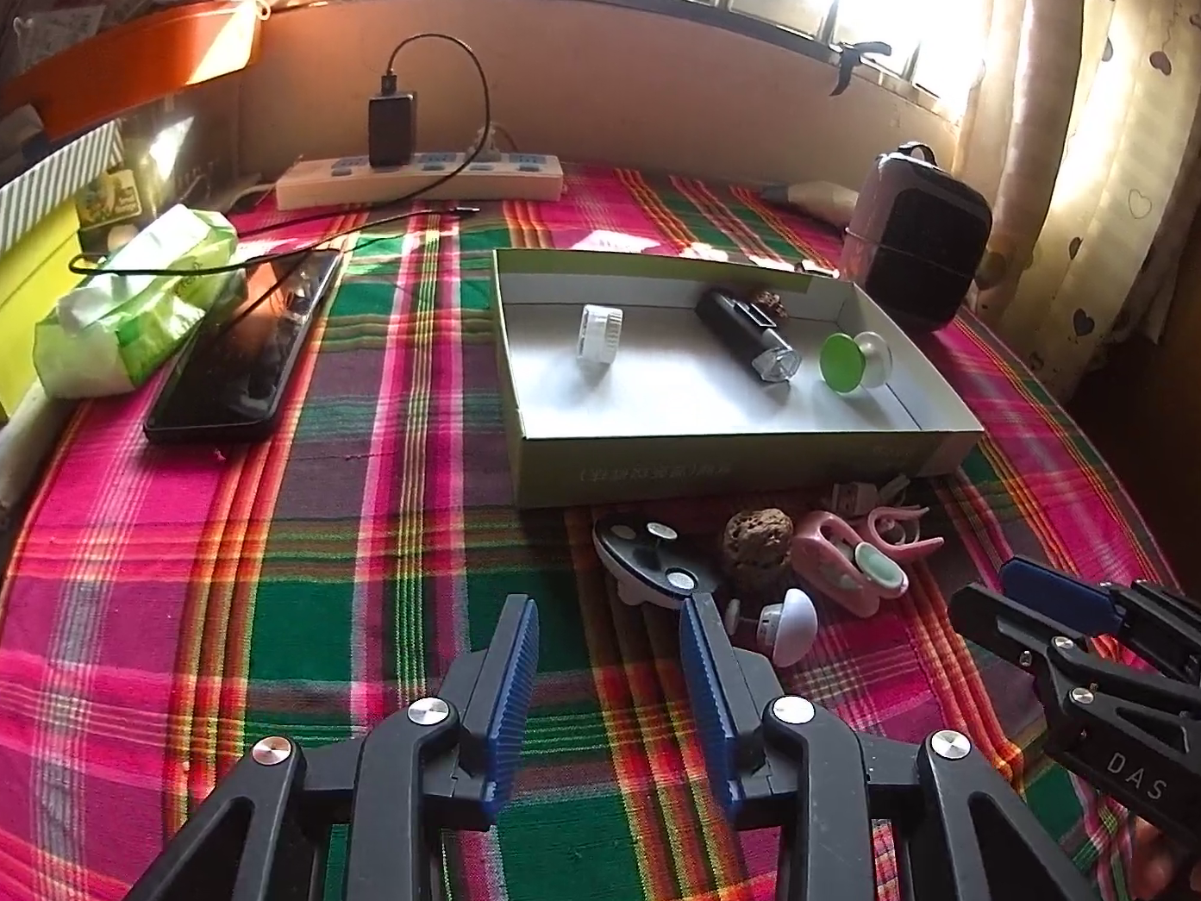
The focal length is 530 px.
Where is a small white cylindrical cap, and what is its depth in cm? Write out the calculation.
Position in the image: (600, 325)
Edge pixels: (595, 362), (603, 306)
Apparent size = √((603 - 595)² + (362 - 306)²) = 57 px
Actual size ≈ 2.6 cm
Distance from the camera = focal length × actual size / apparent size = 530 × 2.6 / 57 = 24.2 cm
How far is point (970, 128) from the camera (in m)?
0.425
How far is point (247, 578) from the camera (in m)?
0.153
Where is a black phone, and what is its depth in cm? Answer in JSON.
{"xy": [227, 384], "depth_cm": 19.7}
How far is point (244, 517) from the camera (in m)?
0.167
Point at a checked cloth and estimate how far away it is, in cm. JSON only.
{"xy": [193, 602], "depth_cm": 14.0}
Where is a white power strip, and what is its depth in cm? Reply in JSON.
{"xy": [341, 181], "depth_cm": 35.4}
